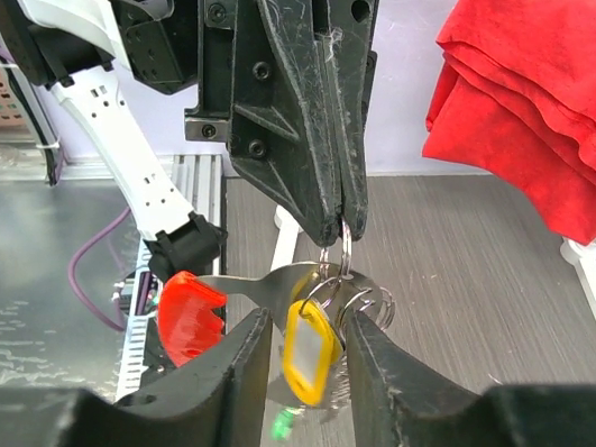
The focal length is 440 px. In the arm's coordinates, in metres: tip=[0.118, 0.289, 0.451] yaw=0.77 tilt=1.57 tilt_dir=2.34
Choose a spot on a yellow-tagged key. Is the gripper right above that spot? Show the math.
Yellow-tagged key: at (313, 345)
Going straight down, the gripper lands at: (307, 318)
Error right in the image ≈ 0.003 m
Error up in the image ≈ -0.010 m
Image right, in the arm's axes = (cos(yaw), sin(yaw)) = (cos(0.77), sin(0.77)) = (0.718, 0.696)
Image up, in the arm's axes = (-sin(yaw), cos(yaw)) = (-0.696, 0.718)
Move = error right × image right + error up × image up = 0.003 × (0.718, 0.696) + (-0.010) × (-0.696, 0.718) = (0.009, -0.005) m
Goal = tip + move = (0.118, 0.289) + (0.009, -0.005) = (0.127, 0.284) m
Distance to move = √(0.009² + (-0.005)²) = 0.010 m
Lined up (within 0.02 m)? 0.010 < 0.02, so yes
